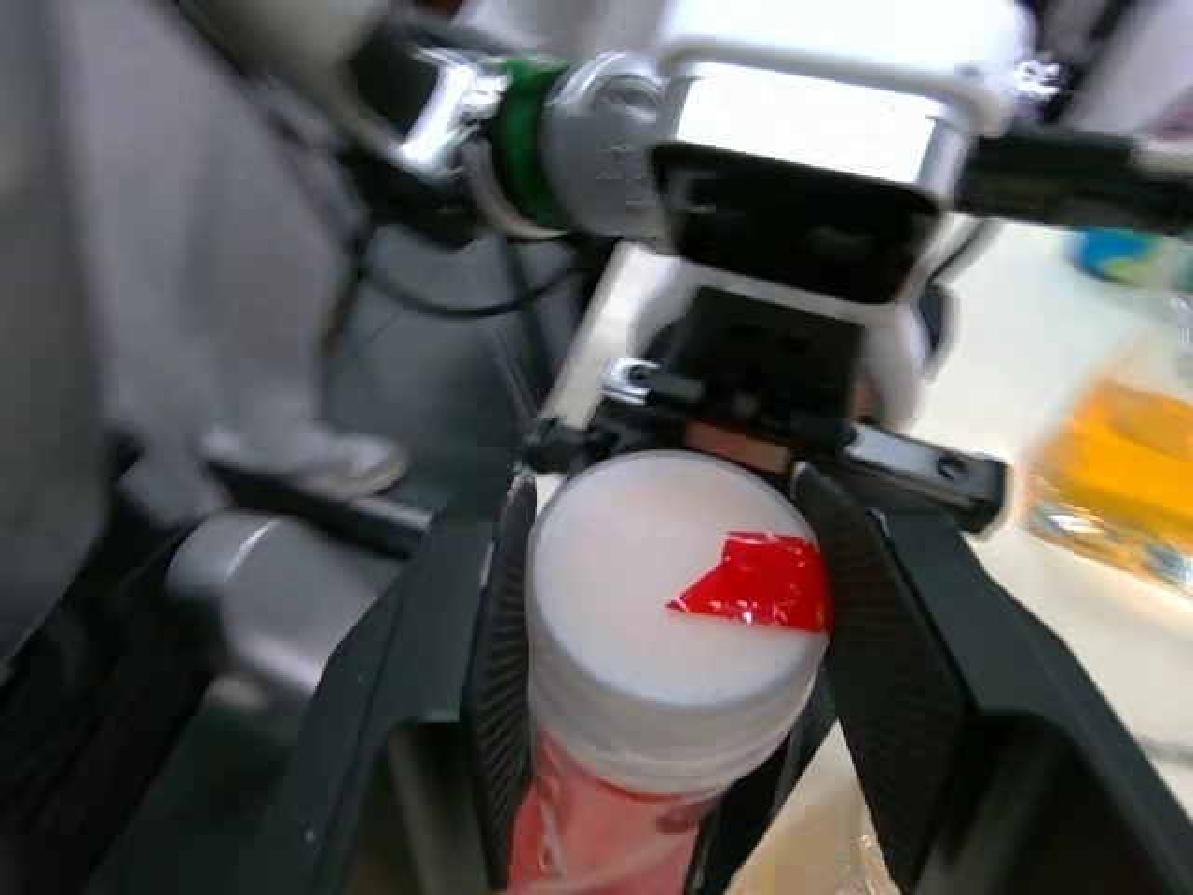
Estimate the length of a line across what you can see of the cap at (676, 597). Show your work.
Physical span ≈ 4.4 cm
Endpoints: (676, 452), (676, 791)
Span in pixels = 791 - 452 = 339 px
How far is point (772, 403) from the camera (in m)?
0.129
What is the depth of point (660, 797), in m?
0.092
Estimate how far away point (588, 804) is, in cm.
9.5
